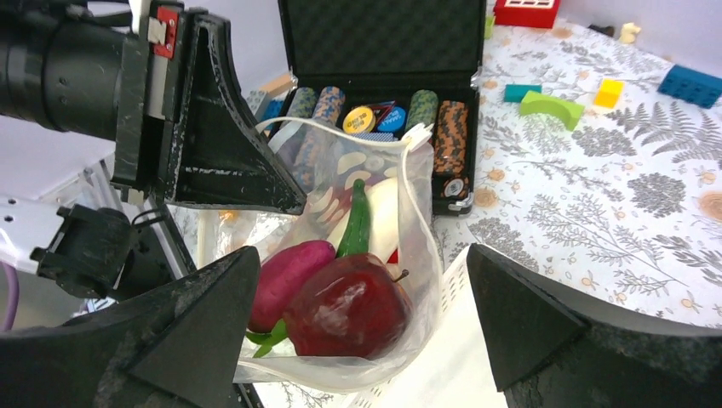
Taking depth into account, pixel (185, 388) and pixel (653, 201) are 0.504 m apart.
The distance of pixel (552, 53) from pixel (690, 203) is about 0.299 m.
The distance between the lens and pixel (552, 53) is 0.575 m.
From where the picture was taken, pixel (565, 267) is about 0.399 m away.
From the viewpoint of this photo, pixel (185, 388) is 0.089 m away.
